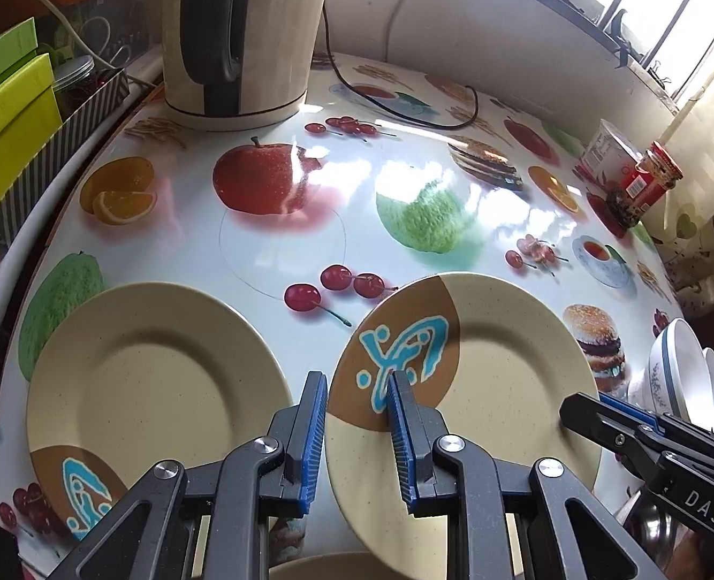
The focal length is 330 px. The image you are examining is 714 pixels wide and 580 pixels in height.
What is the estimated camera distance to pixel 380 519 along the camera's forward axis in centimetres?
9.8

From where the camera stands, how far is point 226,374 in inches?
5.73

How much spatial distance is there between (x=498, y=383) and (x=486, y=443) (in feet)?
0.10

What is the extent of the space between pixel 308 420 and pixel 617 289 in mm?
362

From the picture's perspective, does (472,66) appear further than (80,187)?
Yes

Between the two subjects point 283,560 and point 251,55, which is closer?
point 283,560

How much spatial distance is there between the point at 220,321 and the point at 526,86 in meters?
0.59

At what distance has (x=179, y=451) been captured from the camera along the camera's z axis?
0.12m

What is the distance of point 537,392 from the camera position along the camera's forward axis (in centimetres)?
14.6

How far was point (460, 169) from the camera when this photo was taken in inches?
11.50

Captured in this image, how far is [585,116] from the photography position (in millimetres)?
456

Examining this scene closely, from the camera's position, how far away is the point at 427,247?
0.23 meters

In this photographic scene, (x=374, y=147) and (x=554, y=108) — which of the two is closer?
(x=374, y=147)

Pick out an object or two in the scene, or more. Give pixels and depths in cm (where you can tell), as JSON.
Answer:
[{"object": "yogurt tub", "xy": [611, 150], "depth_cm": 35.2}, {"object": "cream electric kettle", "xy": [243, 25], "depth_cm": 16.6}, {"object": "red-lidded jar", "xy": [645, 185]}, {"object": "striped holder", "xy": [42, 166]}]

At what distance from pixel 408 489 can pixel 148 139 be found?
0.998 ft

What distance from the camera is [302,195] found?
0.740 feet

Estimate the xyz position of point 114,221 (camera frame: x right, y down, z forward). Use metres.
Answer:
(-0.167, -0.049, 0.178)

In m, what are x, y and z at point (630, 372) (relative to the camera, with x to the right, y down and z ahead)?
(0.267, 0.078, 0.230)
